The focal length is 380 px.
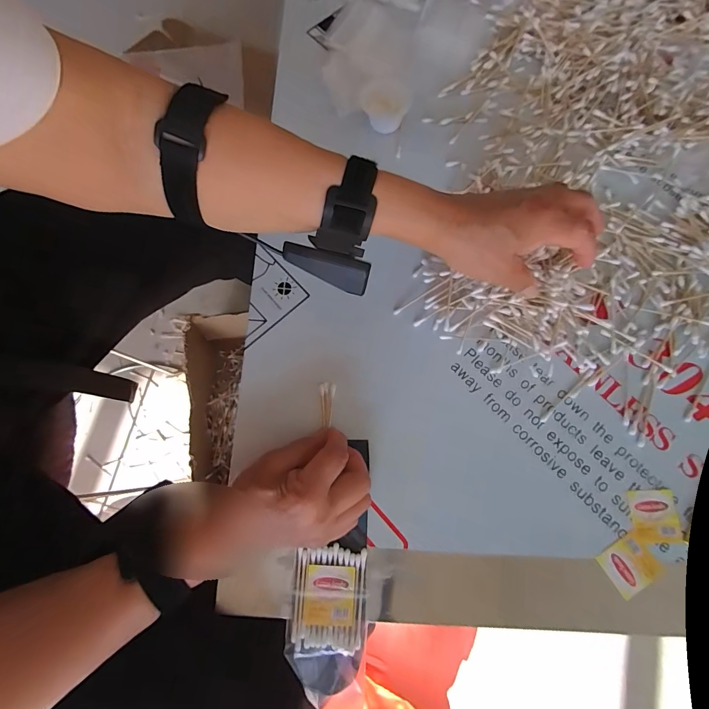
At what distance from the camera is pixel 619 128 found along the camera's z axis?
1.355ft

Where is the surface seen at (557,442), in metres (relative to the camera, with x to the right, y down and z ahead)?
(0.187, 0.081, 0.351)

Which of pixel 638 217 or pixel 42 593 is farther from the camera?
pixel 638 217

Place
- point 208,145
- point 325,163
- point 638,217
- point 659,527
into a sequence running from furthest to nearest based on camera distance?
point 638,217 > point 659,527 > point 325,163 > point 208,145

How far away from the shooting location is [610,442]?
0.350 meters

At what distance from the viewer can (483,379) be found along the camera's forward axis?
1.197ft

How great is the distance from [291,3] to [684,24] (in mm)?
468

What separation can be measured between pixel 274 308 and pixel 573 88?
0.425m

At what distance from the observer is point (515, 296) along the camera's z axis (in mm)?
350

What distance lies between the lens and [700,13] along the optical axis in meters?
0.429

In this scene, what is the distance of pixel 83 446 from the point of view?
2.549 ft

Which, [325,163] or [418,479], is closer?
[325,163]

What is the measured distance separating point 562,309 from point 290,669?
384mm

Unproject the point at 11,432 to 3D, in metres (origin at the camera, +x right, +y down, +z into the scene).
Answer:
(-0.285, 0.065, 0.315)

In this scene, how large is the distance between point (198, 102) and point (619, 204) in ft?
1.348

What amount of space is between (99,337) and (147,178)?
0.219m

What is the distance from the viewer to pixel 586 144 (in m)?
0.420

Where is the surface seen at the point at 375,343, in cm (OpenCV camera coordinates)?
(2.1, -1.1, 37.9)

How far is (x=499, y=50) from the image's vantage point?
445 mm

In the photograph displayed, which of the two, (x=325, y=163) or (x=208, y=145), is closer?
(x=208, y=145)

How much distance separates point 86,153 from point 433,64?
39.9 centimetres

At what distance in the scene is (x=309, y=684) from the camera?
0.303 m

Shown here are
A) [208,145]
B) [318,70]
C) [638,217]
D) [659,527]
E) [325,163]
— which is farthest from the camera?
[318,70]
